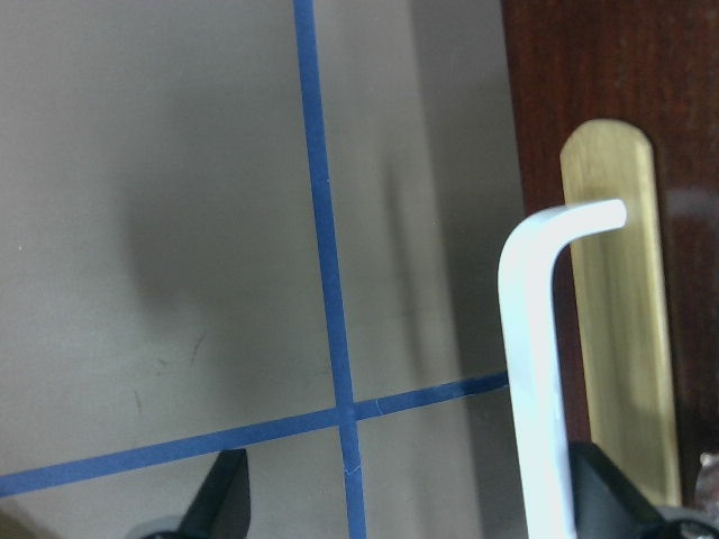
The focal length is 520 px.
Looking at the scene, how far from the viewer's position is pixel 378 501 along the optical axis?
0.960 ft

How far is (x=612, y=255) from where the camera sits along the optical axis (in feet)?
0.478

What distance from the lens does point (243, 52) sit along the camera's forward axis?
25.3 centimetres

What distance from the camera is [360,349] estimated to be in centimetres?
28.3

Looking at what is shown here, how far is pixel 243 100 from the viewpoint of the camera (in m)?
0.254

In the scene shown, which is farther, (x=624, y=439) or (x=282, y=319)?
(x=282, y=319)

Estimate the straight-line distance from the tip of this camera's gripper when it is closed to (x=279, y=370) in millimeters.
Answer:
123

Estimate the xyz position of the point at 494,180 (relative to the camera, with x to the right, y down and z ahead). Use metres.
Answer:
(0.076, -0.053, 0.301)

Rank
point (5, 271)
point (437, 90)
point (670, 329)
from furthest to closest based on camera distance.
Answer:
point (437, 90) → point (5, 271) → point (670, 329)

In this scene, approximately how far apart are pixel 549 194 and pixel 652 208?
3.8 centimetres

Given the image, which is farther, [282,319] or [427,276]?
[427,276]

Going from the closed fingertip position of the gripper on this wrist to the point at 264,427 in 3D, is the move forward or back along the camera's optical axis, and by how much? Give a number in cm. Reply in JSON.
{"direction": "forward", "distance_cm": 10.9}

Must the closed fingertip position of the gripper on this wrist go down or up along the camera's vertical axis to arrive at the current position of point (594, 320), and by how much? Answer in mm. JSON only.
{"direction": "up", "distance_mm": 43}

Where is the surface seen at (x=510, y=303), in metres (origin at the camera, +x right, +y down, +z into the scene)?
(0.037, 0.008, 0.129)

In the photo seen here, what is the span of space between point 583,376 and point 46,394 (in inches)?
8.92

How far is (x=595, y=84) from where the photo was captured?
0.144 metres

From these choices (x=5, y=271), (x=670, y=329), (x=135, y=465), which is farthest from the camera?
(x=135, y=465)

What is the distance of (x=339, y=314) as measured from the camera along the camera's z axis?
0.910 ft

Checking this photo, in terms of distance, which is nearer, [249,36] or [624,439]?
[624,439]

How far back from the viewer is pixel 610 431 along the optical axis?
0.523ft

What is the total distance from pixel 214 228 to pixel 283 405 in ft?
0.321

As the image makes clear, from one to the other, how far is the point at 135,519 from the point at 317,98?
227mm

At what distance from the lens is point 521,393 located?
0.132 m

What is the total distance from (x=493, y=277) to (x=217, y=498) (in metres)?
0.222

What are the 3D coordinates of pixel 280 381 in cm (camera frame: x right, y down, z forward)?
(-4.3, 5.7, 27.0)

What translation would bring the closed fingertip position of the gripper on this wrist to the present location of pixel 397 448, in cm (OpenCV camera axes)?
(0.7, 4.2, 13.4)

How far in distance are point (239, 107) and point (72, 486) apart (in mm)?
196
